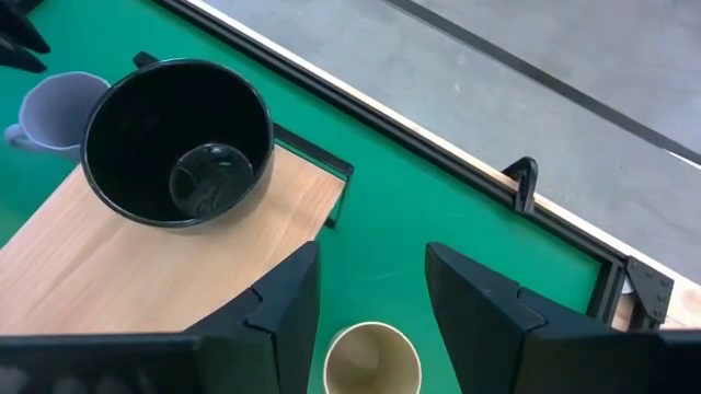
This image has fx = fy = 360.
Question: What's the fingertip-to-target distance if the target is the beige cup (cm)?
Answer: 30.3 cm.

